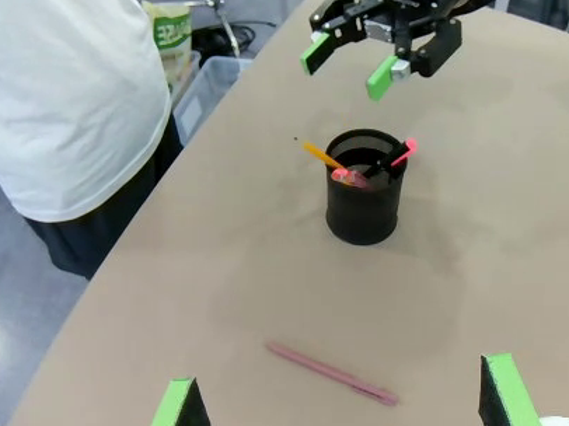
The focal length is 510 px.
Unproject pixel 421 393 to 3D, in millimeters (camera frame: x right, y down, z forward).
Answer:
(129, 173, 454)

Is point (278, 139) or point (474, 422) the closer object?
point (474, 422)

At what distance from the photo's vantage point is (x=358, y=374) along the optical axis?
0.472m

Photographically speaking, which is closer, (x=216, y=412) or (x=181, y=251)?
(x=216, y=412)

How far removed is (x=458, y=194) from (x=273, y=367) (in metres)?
0.300

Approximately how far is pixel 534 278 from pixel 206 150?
43.3 centimetres

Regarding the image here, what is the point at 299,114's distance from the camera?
2.245 ft

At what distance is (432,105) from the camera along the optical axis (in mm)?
678

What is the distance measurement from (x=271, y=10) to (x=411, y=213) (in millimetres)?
2176

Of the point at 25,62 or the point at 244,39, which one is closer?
the point at 25,62

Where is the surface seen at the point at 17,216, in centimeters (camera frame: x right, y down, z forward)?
(-107.2, 0.3, 185.2)

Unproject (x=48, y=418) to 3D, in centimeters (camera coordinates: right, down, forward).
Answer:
(-25.2, 20.9, 46.5)

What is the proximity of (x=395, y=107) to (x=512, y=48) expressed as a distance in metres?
0.260

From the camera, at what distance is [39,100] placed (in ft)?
1.836

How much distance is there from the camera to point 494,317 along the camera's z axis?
49.1 centimetres

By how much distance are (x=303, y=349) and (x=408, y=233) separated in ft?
0.590

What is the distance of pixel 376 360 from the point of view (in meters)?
0.479

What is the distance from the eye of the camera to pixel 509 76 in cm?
70.8

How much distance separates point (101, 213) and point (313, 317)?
0.385 m

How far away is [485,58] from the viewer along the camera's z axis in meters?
0.736

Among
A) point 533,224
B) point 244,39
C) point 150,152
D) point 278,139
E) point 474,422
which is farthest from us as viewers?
point 244,39

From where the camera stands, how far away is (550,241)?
538 millimetres

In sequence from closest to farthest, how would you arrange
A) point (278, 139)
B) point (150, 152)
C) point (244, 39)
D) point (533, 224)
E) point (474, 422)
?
point (474, 422)
point (533, 224)
point (278, 139)
point (150, 152)
point (244, 39)
